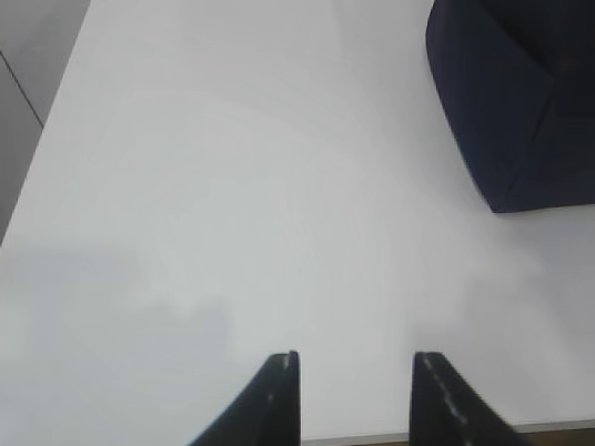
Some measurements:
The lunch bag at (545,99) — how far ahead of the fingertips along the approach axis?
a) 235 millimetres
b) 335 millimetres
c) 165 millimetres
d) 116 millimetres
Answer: a
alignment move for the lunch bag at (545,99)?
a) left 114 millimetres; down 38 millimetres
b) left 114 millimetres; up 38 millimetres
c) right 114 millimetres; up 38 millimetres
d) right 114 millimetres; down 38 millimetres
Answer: c
